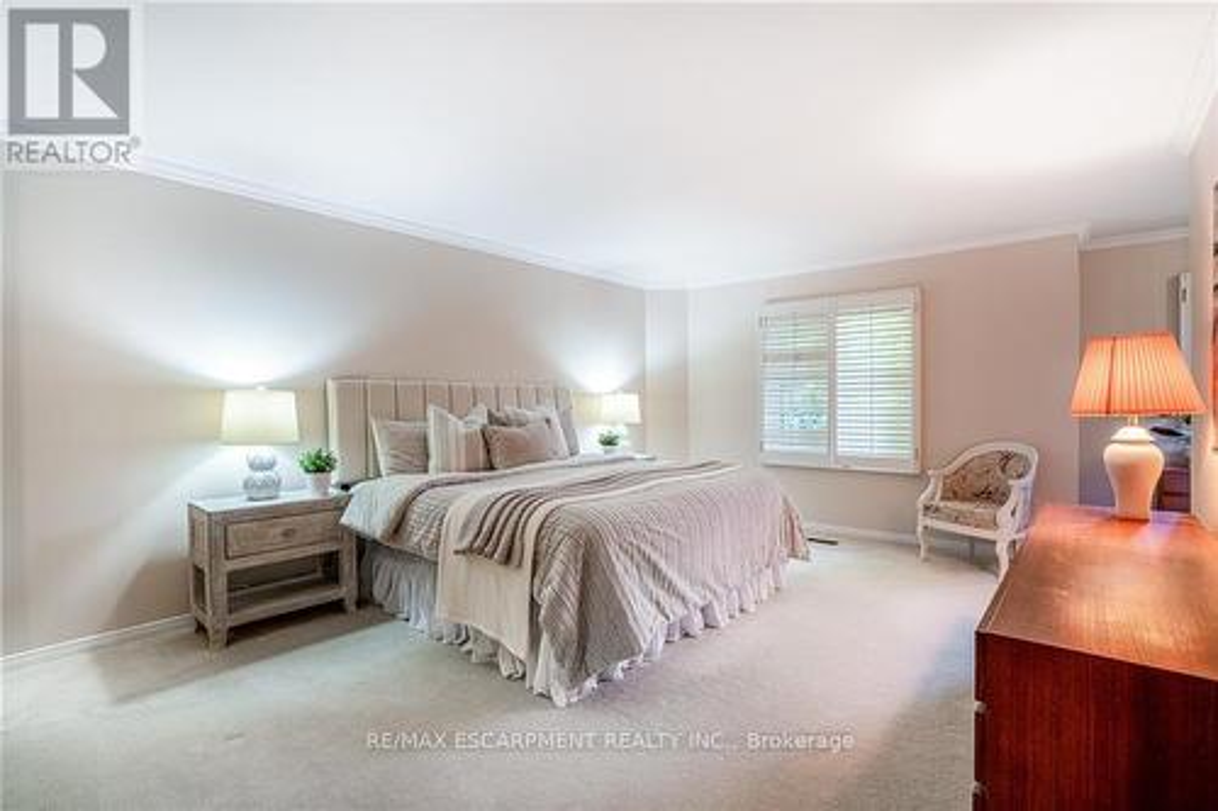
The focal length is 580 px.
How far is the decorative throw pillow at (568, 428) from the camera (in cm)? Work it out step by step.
Edge pixels: (564, 406), (573, 456)
True span ≈ 41.1 cm
Span in pixels = √((573 - 564)² + (456 - 406)²) = 51 px
Distance = focal length · true span / span in pixels = 580 · 41.1 / 51 = 467.4 cm
